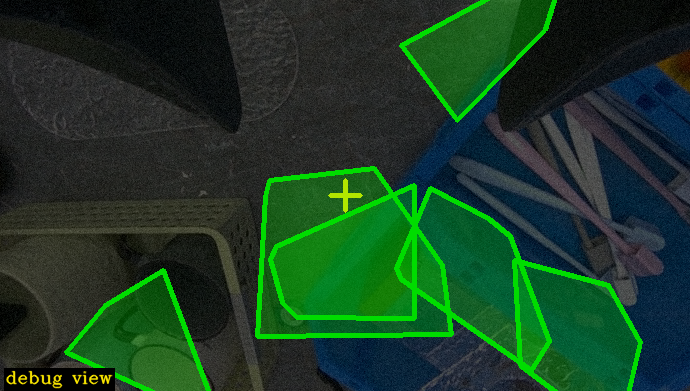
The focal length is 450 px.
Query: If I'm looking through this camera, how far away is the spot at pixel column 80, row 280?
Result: 417mm.
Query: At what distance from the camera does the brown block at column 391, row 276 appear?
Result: 357mm.
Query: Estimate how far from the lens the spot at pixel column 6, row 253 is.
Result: 403mm.
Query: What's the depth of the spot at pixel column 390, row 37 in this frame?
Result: 358mm.
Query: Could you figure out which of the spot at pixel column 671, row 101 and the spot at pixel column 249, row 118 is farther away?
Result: The spot at pixel column 249, row 118.
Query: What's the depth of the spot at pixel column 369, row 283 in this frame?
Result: 392mm.
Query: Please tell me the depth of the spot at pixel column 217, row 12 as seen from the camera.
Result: 125mm.
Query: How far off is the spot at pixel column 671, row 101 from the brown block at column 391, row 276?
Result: 221mm.
